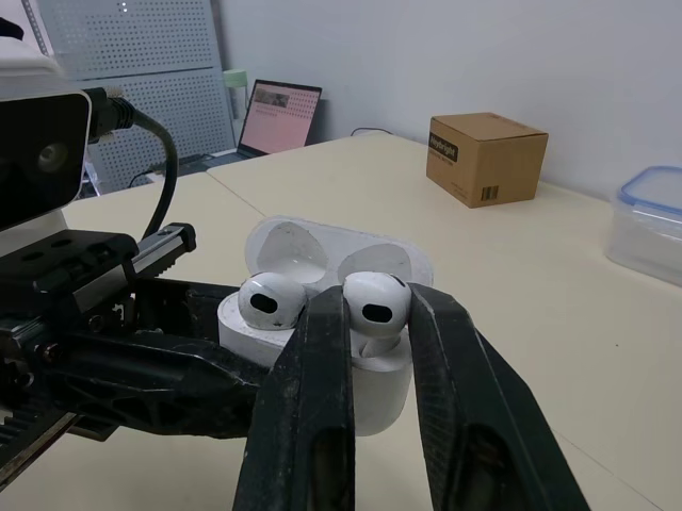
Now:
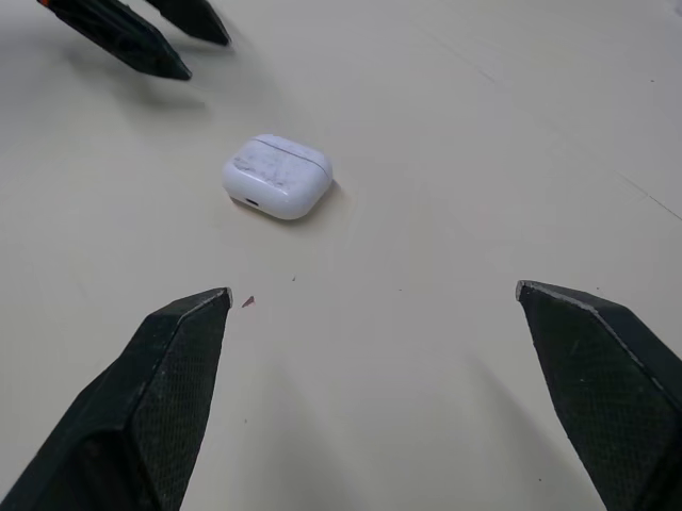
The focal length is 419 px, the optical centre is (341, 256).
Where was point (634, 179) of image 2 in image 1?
[638, 486]
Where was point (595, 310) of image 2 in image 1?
on the gripper
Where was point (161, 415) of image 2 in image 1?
on the gripper
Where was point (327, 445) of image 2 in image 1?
out of view
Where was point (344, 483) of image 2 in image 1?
out of view
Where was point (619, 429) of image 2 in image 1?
on the gripper
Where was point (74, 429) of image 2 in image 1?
on the gripper
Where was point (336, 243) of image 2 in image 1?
out of view
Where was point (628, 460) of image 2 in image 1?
on the gripper
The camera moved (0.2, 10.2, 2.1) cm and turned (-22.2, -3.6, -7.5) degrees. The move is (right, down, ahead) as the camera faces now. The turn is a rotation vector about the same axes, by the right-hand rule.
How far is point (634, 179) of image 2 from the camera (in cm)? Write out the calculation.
Match in image 1: (638, 486)
Lens distortion: small
Corrected for the turn = (638, 486) rotated by (22.2, 3.6, 7.5) degrees = (615, 343)
Shift in y = 343 − 179 = 164 px
Pixels from centre = 343 − 256 = 87 px
Depth = (focal length × move down − pixels from centre × move ahead) ÷ shift = (419 × 10.2 − 87 × 2.1) ÷ 164 = (4273.8 − 182.7) ÷ 164 = 4091.1 ÷ 164 = 24.9 cm
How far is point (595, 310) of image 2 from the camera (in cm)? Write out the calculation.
Match in image 1: it moves with the camera, so can't triangulate
Depth ≈ 7.4 cm
